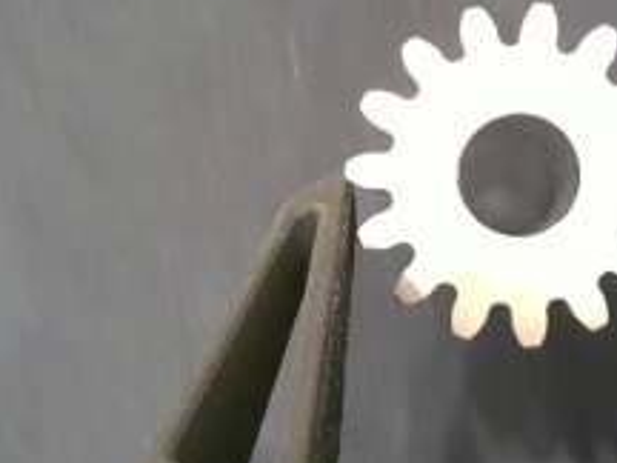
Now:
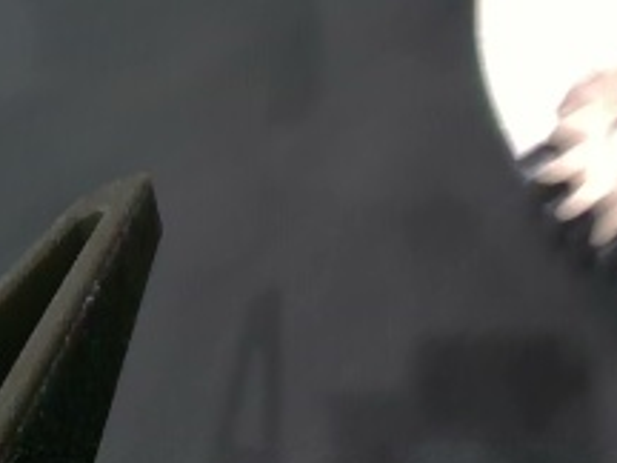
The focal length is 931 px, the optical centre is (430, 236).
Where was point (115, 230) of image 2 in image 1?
on the gripper
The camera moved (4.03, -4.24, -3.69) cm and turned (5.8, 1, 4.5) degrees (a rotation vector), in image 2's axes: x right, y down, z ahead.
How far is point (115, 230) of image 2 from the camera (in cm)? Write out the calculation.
Match in image 1: it moves with the camera, so can't triangulate
Estimated depth ≈ 10.9 cm
